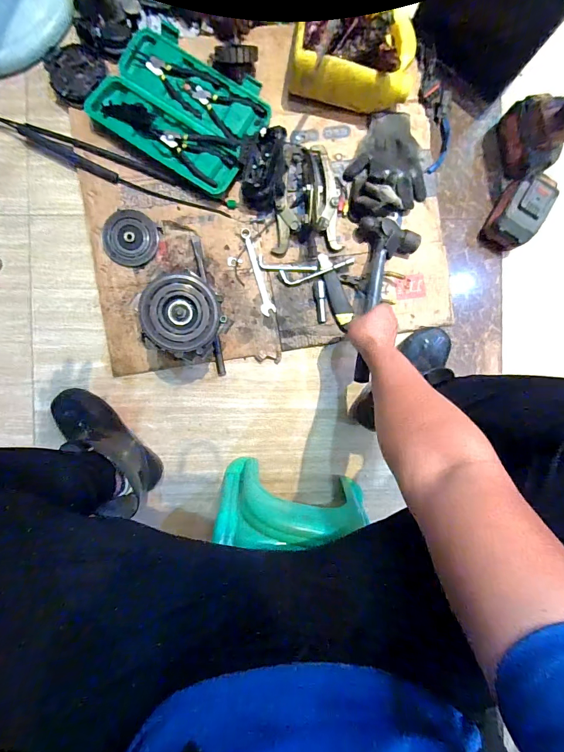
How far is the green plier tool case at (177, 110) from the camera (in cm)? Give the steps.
Edge pixels: (102, 81), (240, 169)
True size across the view: about 30.6 cm
Size in the image = sqrt((240 - 102)^2 + (169 - 81)^2) = 164 px
Focal length: about 350 px
Distance = focal length * true size / size in the image = 350 * 30.6 / 164 = 65.3 cm
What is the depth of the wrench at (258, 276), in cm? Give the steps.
Edge pixels: (241, 230), (270, 316)
True size across the view: about 17.8 cm
Size in the image = sqrt((270 - 241)^2 + (316 - 230)^2) = 91 px
Distance = focal length * true size / size in the image = 350 * 17.8 / 91 = 68.5 cm
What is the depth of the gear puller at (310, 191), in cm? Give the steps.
Edge pixels: (287, 145), (287, 251)
True size across the view: about 19.4 cm
Size in the image = 251 - 145 = 106 px
Distance = focal length * true size / size in the image = 350 * 19.4 / 106 = 64.1 cm
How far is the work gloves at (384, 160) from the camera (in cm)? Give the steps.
Edge pixels: (384, 112), (384, 213)
True size across the view: about 19.2 cm
Size in the image = 213 - 112 = 101 px
Distance = focal length * true size / size in the image = 350 * 19.2 / 101 = 66.5 cm
